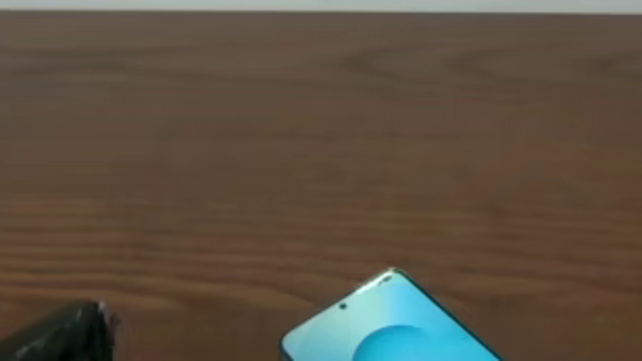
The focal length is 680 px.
| depth at the spot at (247, 228) | 37.7 cm |
| the spot at (347, 59) z distance from camera | 53.1 cm |
| viewer distance to the spot at (328, 101) | 47.9 cm |
| the spot at (180, 147) distance from lens | 44.5 cm |
